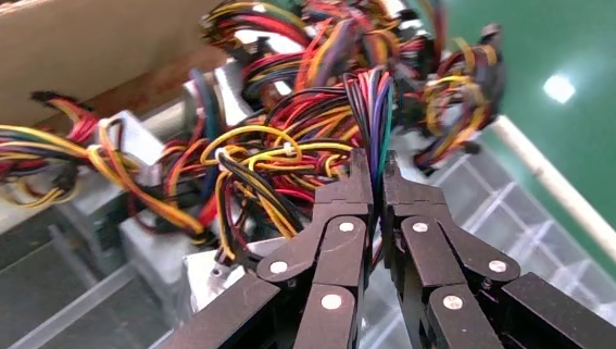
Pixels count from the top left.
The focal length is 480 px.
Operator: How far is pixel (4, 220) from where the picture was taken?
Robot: 418 millimeters.
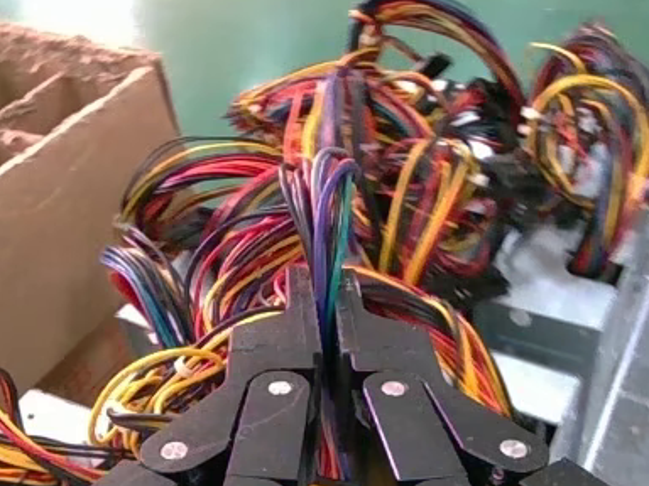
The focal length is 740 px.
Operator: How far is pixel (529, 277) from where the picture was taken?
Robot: 390 millimeters.
